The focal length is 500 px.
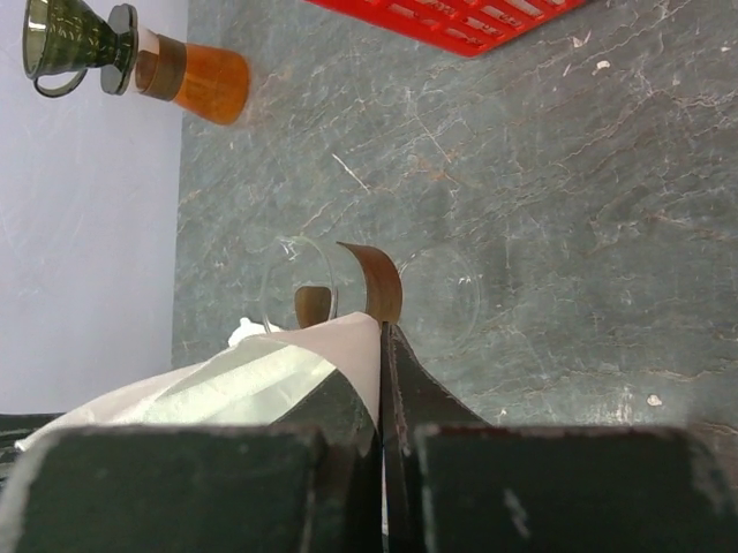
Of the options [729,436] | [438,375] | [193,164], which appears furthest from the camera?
[193,164]

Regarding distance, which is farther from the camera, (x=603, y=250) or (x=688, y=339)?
(x=603, y=250)

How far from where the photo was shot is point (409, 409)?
83 mm

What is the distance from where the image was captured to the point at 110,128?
72.5 centimetres

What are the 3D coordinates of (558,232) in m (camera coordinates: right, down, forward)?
(0.123, -0.029, 0.316)

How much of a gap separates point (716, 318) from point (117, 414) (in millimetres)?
277

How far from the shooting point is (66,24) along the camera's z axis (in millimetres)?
476

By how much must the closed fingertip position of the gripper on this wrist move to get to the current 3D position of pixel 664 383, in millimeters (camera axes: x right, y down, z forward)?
(161, 42, 119)

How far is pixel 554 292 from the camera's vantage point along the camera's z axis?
31.7 cm

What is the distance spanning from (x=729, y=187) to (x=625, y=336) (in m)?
0.10

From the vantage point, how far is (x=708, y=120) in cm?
25.8

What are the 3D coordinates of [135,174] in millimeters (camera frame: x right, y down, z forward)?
(-347, -152, 751)

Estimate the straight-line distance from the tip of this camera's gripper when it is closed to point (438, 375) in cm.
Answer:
24.4

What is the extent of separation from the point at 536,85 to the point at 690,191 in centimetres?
12.4

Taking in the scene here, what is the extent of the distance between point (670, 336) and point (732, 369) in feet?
0.11

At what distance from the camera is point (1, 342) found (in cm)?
64.1

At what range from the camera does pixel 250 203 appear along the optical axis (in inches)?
23.04

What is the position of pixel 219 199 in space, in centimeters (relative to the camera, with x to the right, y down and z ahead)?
(-18.9, -9.8, 64.0)

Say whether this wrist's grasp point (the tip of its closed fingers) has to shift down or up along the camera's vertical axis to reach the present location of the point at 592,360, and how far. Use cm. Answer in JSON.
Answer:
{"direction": "down", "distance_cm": 3.3}

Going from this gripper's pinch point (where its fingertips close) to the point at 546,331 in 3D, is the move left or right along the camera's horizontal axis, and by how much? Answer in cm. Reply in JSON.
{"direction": "right", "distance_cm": 11.2}

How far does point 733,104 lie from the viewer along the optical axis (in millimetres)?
250

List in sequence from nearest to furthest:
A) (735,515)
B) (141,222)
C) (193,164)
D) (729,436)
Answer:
(735,515), (729,436), (193,164), (141,222)

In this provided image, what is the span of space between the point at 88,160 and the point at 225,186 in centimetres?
22.9

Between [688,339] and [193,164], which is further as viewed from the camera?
[193,164]

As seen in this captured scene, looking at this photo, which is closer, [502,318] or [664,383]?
[664,383]

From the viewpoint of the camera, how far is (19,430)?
0.468 ft

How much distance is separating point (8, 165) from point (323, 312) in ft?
1.83
